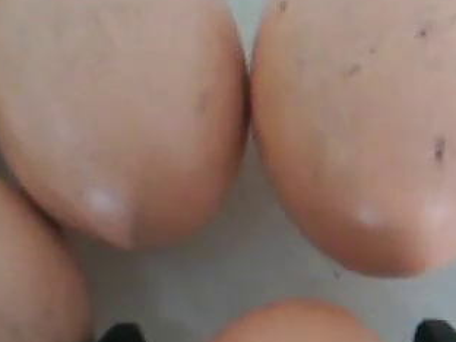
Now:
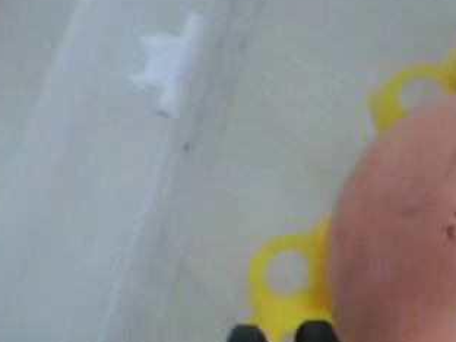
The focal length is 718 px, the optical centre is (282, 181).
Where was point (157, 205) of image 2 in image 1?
out of view
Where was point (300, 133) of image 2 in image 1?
out of view
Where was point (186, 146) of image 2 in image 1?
out of view
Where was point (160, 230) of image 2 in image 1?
out of view
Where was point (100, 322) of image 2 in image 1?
out of view
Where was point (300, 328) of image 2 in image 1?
on the gripper
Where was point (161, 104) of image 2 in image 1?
out of view
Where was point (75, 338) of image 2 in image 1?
out of view
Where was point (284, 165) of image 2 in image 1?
out of view
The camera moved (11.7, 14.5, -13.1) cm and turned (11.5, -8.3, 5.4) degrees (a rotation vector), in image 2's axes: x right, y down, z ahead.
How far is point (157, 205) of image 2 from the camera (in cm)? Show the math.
In image 1: out of view, so can't triangulate
Estimated depth ≈ 21.0 cm
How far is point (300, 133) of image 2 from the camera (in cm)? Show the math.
In image 1: out of view, so can't triangulate
Estimated depth ≈ 21.1 cm
